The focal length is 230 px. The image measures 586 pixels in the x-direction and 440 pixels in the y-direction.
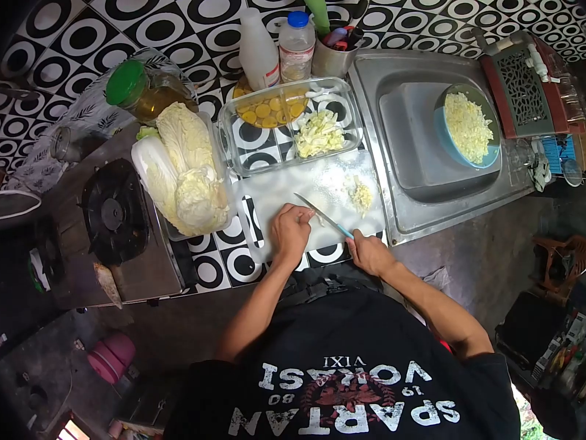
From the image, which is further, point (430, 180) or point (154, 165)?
point (430, 180)

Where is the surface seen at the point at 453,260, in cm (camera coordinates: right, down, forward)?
(120.8, 31.0, 137.6)

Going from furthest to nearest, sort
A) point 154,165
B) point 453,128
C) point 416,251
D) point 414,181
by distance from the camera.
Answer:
point 416,251
point 414,181
point 453,128
point 154,165

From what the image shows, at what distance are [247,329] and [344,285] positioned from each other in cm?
19.6

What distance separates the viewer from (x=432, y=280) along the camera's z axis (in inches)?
53.28

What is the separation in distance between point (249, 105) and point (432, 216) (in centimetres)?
52.8

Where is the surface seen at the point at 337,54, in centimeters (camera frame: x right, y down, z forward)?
(7.9, -31.3, 33.6)

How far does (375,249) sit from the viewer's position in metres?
0.443

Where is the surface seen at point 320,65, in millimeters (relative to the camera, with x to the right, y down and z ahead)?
(52, -323, 390)

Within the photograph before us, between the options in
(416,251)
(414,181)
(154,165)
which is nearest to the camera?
(154,165)

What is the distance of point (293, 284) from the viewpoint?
465mm

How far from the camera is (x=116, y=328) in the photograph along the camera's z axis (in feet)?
4.507

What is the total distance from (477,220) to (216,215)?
1.827 m

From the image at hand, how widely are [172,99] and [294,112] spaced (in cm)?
26.8

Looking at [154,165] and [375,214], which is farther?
[375,214]

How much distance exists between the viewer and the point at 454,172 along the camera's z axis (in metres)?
0.457

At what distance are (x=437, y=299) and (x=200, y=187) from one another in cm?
45.5

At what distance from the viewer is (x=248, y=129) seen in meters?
0.481

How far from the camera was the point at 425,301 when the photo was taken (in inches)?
13.27

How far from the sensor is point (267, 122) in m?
0.469

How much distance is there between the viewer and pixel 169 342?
133.6 cm

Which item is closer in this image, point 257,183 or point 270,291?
point 270,291

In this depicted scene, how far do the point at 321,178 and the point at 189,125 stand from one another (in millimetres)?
299
